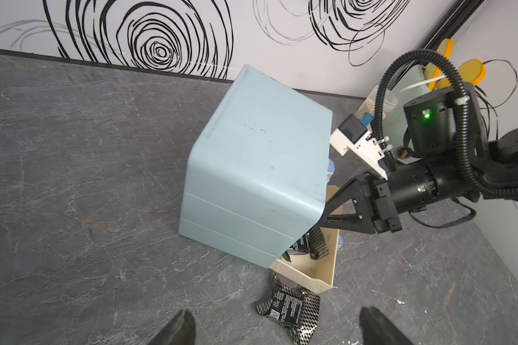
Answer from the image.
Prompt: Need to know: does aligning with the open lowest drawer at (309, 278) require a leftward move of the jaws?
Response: nope

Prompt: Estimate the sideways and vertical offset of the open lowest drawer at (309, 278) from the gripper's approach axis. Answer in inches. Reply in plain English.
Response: Move the gripper 1.7 inches right and 6.1 inches down.

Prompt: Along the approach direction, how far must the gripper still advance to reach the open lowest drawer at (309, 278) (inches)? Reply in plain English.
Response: Still 6.4 inches.

